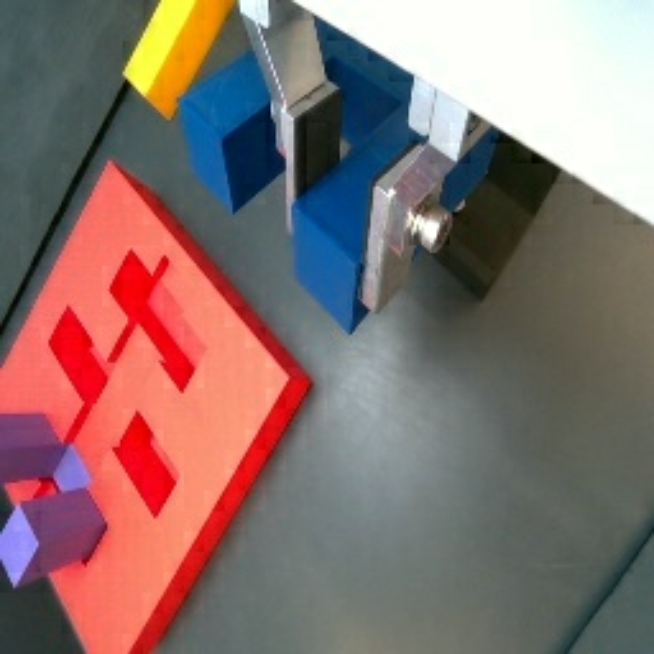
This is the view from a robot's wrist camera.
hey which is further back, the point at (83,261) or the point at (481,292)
point at (83,261)
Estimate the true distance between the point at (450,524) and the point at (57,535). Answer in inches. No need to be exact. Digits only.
11
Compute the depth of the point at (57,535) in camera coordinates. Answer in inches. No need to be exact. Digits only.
11
